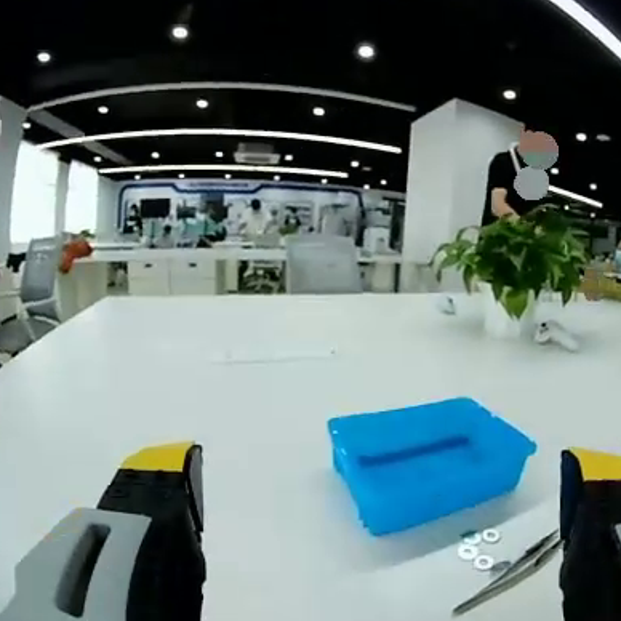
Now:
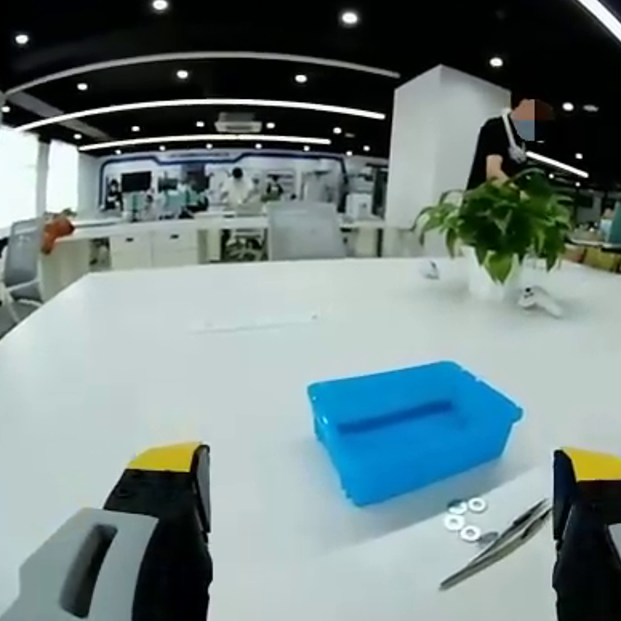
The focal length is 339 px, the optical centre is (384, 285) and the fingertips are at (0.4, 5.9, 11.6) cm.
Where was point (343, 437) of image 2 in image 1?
[363, 470]
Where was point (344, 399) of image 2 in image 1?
[364, 433]
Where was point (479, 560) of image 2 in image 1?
[492, 587]
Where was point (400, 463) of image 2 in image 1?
[417, 495]
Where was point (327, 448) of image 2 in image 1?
[346, 480]
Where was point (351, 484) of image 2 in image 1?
[369, 514]
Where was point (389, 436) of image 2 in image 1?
[407, 469]
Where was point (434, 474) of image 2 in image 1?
[450, 506]
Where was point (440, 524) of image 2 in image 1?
[455, 553]
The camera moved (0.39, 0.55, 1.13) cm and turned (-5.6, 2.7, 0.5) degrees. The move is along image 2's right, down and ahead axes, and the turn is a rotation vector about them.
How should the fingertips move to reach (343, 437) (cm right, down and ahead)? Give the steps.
Same point in image 1: (363, 470)
Lens distortion: too large to triangulate
Depth ≈ 29.8 cm
Right of the camera ≈ -4.0 cm
Down from the camera ≈ 14.5 cm
Offset = (right, down, depth) - fingertips = (-4.0, 14.5, 29.8) - (0.4, 5.9, 11.6) = (-4.4, 8.6, 18.2) cm
Between the fingers? no
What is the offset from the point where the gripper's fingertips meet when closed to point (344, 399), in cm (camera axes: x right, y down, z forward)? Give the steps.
Same point in image 1: (364, 433)
Lens distortion: small
Corrected for the turn = (364, 433) rotated by (5.6, -2.7, -0.5) degrees = (350, 396)
Parallax in x = 350 - 344 = 6 px, too small to triangulate
Depth ≈ 31.4 cm
Right of the camera ≈ -3.9 cm
Down from the camera ≈ 11.0 cm
Offset = (right, down, depth) - fingertips = (-3.9, 11.0, 31.4) - (0.4, 5.9, 11.6) = (-4.3, 5.1, 19.8) cm
Between the fingers? no
